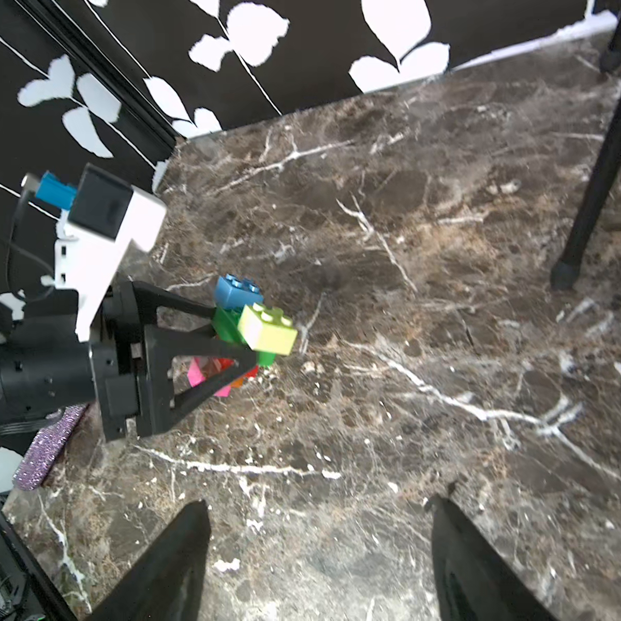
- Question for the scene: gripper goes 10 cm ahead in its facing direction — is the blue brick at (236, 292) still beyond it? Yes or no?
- Yes.
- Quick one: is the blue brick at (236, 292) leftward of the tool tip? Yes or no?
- Yes.
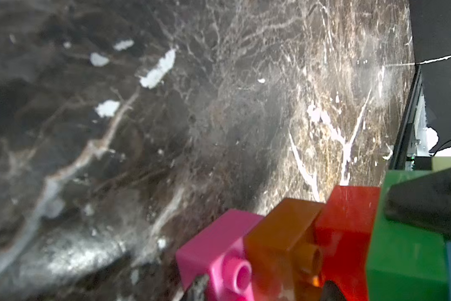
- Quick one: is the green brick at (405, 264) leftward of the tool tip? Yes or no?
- No.
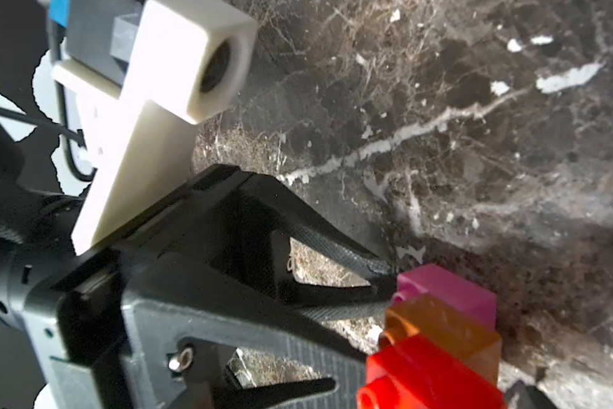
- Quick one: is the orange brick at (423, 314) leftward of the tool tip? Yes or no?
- No.
